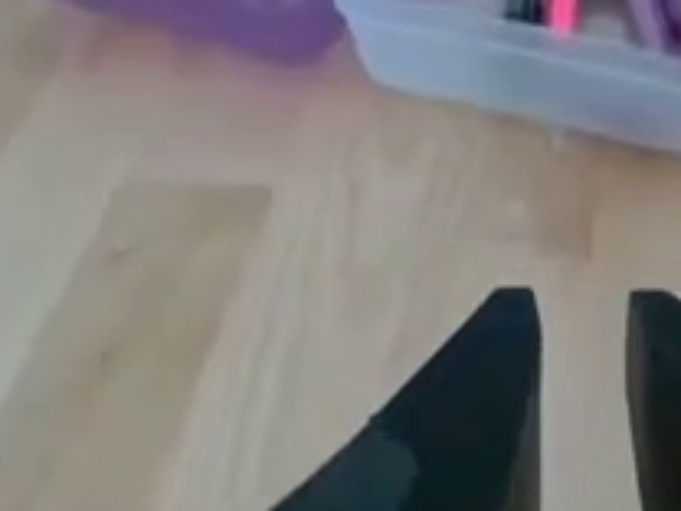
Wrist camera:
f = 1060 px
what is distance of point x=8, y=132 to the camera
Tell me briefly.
Point x=8, y=132 sits 14.0 in from the camera.
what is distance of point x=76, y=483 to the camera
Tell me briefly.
Point x=76, y=483 sits 10.3 in from the camera.
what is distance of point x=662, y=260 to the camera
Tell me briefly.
Point x=662, y=260 sits 10.5 in from the camera.
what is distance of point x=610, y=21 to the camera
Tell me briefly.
Point x=610, y=21 sits 13.0 in from the camera.
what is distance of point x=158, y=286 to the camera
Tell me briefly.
Point x=158, y=286 sits 11.7 in from the camera.
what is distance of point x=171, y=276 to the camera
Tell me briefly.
Point x=171, y=276 sits 11.7 in from the camera.
